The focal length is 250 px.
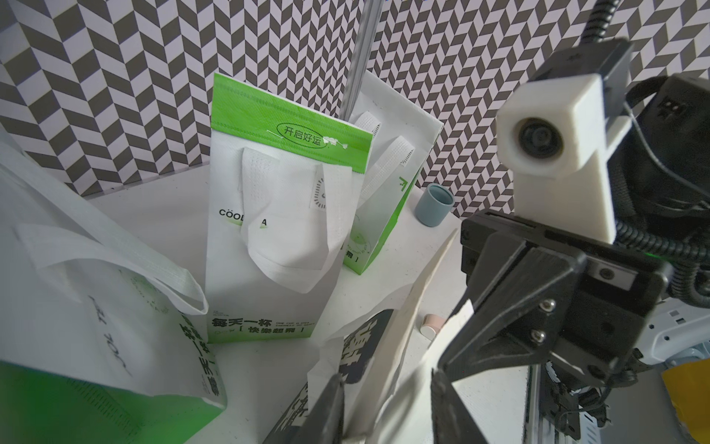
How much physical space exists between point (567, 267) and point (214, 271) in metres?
0.260

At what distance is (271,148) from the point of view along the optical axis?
0.188 meters

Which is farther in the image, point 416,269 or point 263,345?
point 416,269

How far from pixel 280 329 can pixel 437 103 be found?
0.608m

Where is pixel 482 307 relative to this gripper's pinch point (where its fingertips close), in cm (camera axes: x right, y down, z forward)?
(5.2, -1.9, 2.8)

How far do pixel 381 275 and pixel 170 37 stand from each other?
0.445m

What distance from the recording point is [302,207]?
21.2 cm

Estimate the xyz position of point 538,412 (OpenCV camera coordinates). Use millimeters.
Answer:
(263, 266, 407)

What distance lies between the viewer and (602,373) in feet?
0.445

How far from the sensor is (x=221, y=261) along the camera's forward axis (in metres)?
0.220

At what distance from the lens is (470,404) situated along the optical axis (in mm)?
376

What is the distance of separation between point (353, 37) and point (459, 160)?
39.4 centimetres

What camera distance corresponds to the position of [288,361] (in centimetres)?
32.0

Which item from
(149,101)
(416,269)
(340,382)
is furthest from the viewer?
(416,269)

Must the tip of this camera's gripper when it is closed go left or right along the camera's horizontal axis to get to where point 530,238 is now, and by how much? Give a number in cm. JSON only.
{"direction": "right", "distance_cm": 8.5}

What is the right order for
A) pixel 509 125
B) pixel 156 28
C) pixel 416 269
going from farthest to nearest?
pixel 416 269 → pixel 156 28 → pixel 509 125

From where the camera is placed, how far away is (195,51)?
0.364 m

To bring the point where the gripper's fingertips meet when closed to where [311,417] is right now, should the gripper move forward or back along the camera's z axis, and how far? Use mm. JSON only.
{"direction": "back", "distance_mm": 27}

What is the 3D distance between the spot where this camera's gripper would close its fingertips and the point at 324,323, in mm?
292

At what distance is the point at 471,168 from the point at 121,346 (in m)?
0.705

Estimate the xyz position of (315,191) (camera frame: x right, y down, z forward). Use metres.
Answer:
(-0.051, -0.038, 0.212)

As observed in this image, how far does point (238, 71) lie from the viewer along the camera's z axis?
16.93 inches

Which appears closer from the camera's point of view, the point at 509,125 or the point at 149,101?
the point at 509,125

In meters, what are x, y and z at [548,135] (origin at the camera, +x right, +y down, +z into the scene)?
(0.071, -0.041, 0.104)

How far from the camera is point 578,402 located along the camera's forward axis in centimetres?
42.9

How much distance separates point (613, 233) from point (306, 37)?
59.4 centimetres

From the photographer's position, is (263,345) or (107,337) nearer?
(107,337)
